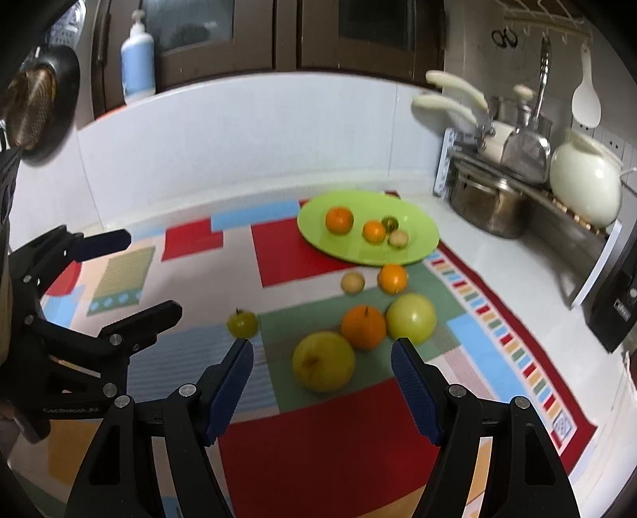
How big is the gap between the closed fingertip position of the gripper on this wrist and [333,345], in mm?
47

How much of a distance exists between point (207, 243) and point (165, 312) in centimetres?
25.9

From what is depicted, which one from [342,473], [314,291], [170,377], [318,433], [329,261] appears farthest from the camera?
[329,261]

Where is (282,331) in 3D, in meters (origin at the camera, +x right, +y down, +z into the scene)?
(-0.040, 0.057, 0.236)

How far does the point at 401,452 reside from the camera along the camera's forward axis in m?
0.145

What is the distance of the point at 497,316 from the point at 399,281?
0.464 ft

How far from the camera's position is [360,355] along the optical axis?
0.216 meters

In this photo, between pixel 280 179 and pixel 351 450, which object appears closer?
pixel 351 450

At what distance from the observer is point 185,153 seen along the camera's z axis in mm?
323

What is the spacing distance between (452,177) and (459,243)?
21.0 cm

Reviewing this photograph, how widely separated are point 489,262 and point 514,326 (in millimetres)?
135

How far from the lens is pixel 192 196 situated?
37.2 centimetres

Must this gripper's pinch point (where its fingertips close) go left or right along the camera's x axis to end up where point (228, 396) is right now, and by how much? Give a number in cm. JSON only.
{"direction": "left", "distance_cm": 3.6}

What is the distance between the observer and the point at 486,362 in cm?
20.0

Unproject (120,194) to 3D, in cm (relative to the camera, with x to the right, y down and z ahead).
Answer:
(-36.1, -14.2, 31.1)

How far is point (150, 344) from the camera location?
0.106 meters

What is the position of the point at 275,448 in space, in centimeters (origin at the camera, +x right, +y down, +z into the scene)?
(-3.5, 13.2, 14.9)

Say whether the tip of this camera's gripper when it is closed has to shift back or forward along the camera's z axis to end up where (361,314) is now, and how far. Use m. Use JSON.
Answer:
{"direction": "forward", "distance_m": 0.080}

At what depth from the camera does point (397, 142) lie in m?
0.432

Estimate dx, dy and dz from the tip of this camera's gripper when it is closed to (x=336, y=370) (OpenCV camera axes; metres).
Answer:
(0.009, 0.032, 0.036)

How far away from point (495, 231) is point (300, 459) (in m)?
0.483

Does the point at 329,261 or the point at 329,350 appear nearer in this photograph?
the point at 329,350

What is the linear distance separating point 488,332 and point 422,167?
1.332 ft

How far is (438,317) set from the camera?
0.813ft

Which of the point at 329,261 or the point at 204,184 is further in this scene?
the point at 204,184

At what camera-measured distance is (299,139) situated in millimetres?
377

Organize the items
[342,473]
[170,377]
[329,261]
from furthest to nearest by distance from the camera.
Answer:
[329,261] > [170,377] > [342,473]
